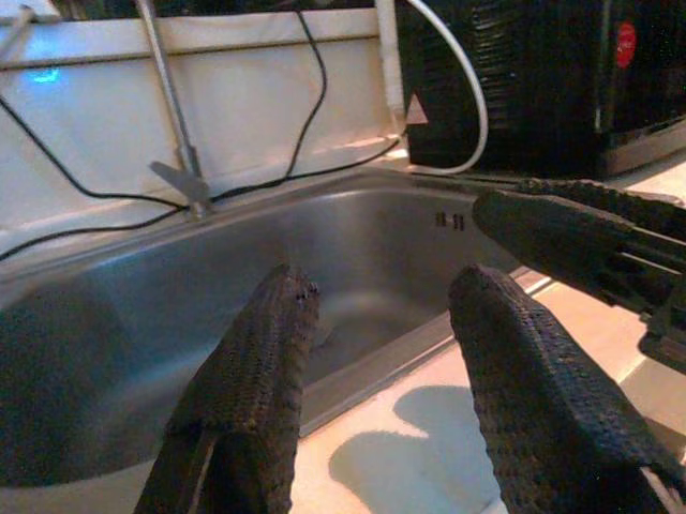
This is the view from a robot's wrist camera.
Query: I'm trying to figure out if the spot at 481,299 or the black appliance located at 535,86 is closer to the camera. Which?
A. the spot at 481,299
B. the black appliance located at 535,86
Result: A.
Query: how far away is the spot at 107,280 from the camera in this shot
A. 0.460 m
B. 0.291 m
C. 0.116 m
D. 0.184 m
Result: A.
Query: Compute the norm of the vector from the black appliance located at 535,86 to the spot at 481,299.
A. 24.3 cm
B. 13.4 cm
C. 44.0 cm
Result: C.
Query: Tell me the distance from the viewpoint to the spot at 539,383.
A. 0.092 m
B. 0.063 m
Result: B.
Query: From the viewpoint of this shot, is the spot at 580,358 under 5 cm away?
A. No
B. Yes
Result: A.
